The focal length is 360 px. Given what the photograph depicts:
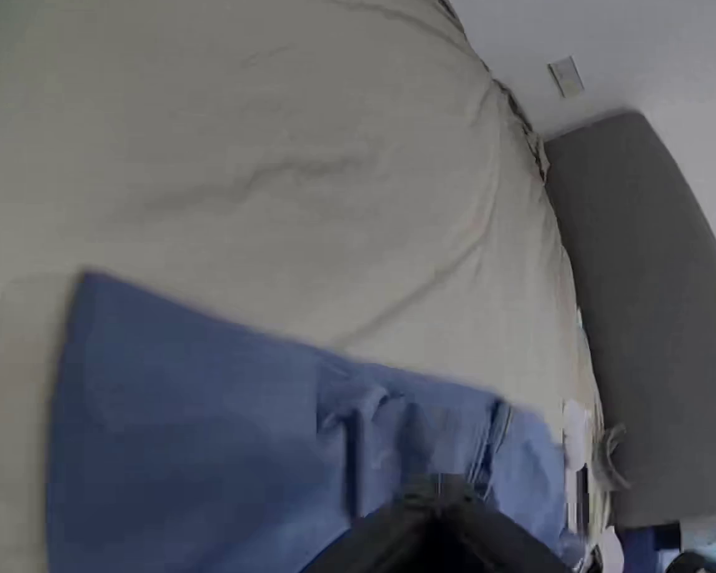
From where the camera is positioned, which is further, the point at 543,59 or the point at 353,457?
the point at 543,59

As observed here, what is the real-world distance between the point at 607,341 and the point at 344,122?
92.2cm

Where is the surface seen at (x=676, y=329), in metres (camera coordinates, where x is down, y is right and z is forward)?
(0.096, 0.830, 0.669)

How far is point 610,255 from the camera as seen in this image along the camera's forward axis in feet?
2.972

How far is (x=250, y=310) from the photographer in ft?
0.583

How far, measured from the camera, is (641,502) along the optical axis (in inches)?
21.89

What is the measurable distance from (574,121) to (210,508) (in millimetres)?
1663

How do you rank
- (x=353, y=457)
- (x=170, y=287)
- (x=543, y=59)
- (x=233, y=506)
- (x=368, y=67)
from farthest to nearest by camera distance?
1. (x=543, y=59)
2. (x=368, y=67)
3. (x=353, y=457)
4. (x=170, y=287)
5. (x=233, y=506)

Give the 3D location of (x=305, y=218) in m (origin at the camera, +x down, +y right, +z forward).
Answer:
(-0.044, -0.035, 0.228)

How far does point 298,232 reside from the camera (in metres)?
0.220

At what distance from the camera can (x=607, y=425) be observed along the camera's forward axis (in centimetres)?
71.8

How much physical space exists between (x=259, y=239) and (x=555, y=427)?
51.9 cm

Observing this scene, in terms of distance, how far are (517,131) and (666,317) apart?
0.772 metres

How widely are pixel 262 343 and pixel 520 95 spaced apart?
4.786 feet

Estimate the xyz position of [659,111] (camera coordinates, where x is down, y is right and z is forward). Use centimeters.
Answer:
(-82.3, 122.2, 102.9)

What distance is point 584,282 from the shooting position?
941mm

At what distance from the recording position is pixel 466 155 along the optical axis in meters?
0.519

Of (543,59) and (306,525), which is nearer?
(306,525)

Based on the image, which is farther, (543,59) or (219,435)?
(543,59)

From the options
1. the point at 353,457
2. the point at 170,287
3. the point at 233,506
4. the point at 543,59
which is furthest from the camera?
the point at 543,59

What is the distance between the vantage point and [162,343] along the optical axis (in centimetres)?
13.7

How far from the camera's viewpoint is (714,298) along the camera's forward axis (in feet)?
1.991

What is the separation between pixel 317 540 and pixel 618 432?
2.938ft
